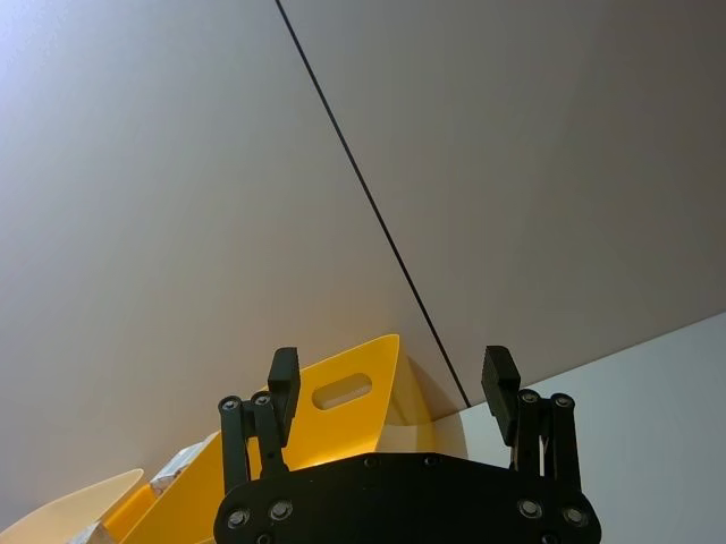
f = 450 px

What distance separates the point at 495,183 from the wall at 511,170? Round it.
2 centimeters
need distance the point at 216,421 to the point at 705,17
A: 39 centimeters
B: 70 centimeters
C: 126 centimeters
B
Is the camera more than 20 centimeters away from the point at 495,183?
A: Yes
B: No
A
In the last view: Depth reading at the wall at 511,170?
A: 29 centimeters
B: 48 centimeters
B
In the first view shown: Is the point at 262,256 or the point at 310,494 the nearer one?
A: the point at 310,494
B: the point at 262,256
A
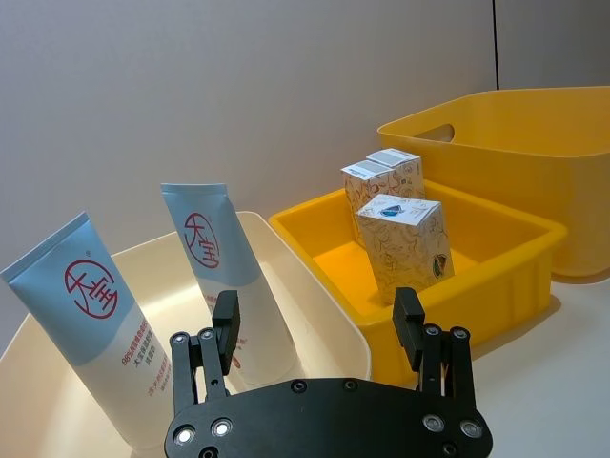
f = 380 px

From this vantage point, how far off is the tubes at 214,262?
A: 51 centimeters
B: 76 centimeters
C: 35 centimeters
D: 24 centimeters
D
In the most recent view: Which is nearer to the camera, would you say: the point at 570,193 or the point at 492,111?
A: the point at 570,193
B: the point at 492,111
A
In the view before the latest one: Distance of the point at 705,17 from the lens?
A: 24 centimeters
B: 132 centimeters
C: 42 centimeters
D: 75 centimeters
C
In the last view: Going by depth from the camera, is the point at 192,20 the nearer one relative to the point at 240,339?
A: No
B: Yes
A
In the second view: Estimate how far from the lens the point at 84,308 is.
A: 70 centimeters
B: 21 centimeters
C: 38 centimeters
B
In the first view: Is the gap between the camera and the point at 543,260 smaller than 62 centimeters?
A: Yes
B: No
A
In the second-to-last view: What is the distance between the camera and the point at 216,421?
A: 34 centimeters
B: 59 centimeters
B
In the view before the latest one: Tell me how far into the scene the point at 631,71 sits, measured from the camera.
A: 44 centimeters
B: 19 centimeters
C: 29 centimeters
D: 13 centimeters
A
